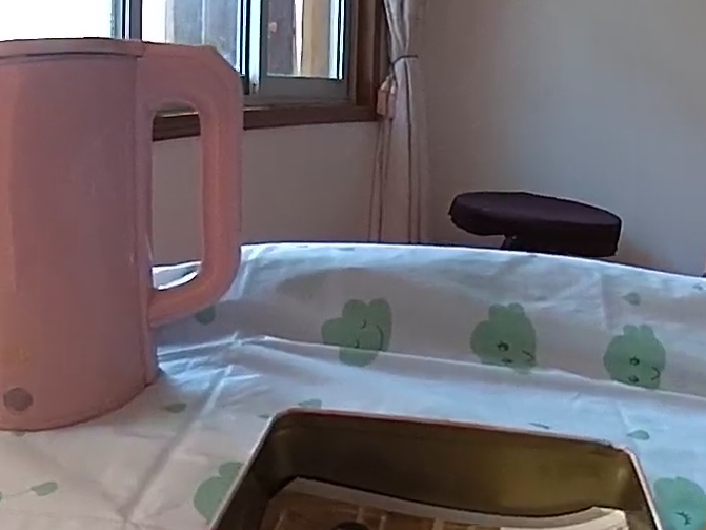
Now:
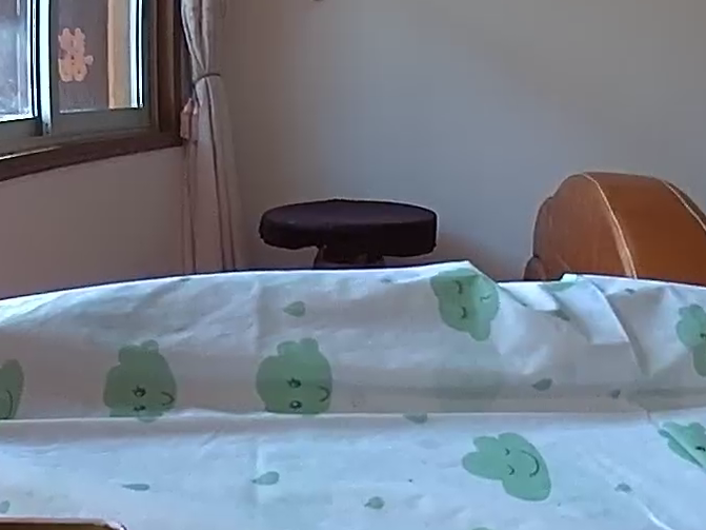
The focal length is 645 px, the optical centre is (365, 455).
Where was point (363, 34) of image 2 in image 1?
[557, 34]
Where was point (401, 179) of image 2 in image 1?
[580, 180]
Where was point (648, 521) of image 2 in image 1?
out of view
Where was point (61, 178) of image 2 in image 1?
[267, 138]
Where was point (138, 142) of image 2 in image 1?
[336, 113]
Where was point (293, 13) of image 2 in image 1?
[489, 5]
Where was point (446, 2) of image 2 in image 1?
[639, 12]
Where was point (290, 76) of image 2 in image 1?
[484, 66]
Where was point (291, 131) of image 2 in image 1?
[482, 120]
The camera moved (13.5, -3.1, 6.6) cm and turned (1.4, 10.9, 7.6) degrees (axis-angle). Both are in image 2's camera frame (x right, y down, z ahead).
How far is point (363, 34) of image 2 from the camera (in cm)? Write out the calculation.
Same point in image 1: (557, 34)
Lens distortion: too large to triangulate
Depth ≈ 206.4 cm
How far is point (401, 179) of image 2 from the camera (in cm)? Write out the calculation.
Same point in image 1: (580, 180)
Lens distortion: too large to triangulate
Depth ≈ 232.0 cm
